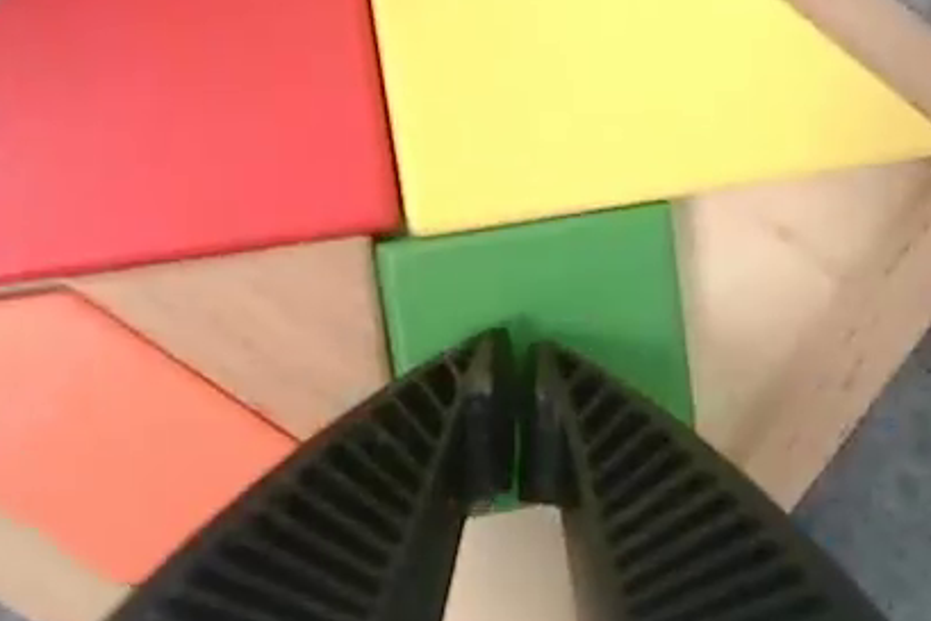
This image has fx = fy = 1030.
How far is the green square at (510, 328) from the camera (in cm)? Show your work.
Physical span: about 3.5 cm
Endpoints: (389, 341), (681, 312)
Span in pixels = sqrt((681 - 389)^2 + (341 - 312)^2) = 293 px
Distance from the camera = focal length * physical span / span in pixels = 1030 * 3.5 / 293 = 12.3 cm
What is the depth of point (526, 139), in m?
0.12
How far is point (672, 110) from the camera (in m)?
0.12
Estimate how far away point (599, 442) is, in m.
0.10
